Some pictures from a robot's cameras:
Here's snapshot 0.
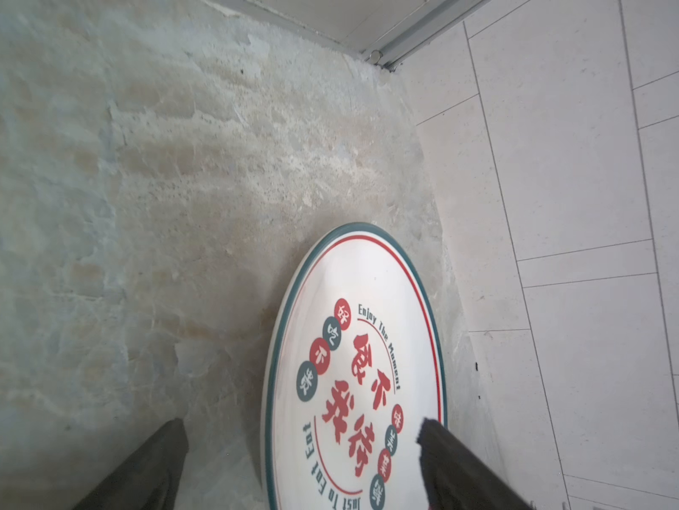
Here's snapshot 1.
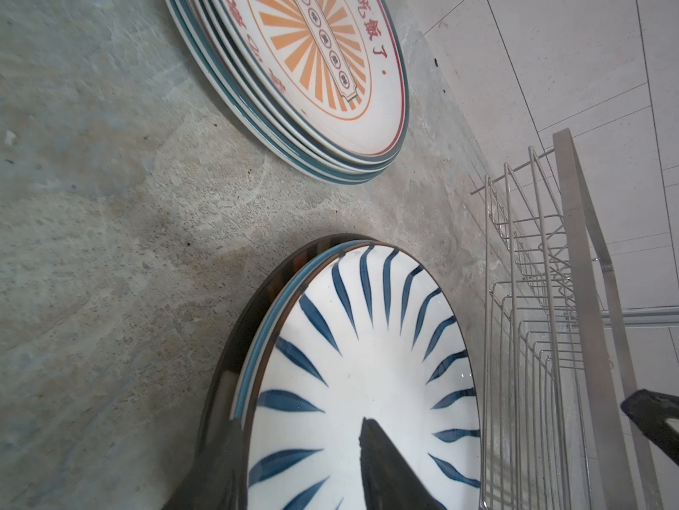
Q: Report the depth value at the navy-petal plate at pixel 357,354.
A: The camera sees the navy-petal plate at pixel 357,354 at a depth of 17.0 centimetres.
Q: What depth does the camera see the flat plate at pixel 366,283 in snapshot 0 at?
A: The camera sees the flat plate at pixel 366,283 in snapshot 0 at a depth of 19.9 centimetres.
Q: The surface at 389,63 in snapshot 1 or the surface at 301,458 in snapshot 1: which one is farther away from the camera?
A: Of the surface at 389,63 in snapshot 1 and the surface at 301,458 in snapshot 1, the camera is farther from the surface at 389,63 in snapshot 1.
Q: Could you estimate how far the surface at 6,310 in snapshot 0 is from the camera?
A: The camera is separated from the surface at 6,310 in snapshot 0 by 6.4 centimetres.
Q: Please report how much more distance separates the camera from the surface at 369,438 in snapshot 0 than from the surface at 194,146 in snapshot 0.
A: The distance from the camera to the surface at 369,438 in snapshot 0 exceeds that to the surface at 194,146 in snapshot 0 by 5.6 centimetres.
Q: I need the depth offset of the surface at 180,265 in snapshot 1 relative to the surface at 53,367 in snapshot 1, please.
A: The surface at 180,265 in snapshot 1 is more remote from the camera than the surface at 53,367 in snapshot 1 by 4.0 centimetres.
